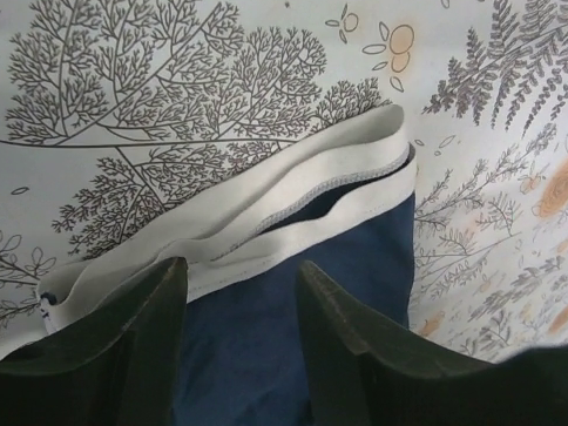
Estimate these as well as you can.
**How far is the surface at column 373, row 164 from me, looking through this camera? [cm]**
17.1

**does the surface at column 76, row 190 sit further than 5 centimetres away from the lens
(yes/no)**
Yes.

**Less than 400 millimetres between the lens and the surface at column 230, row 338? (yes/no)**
Yes.

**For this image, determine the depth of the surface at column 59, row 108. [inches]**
4.1

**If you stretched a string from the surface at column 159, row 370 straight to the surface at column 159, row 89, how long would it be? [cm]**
6.9

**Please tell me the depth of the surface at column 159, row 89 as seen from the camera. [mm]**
117

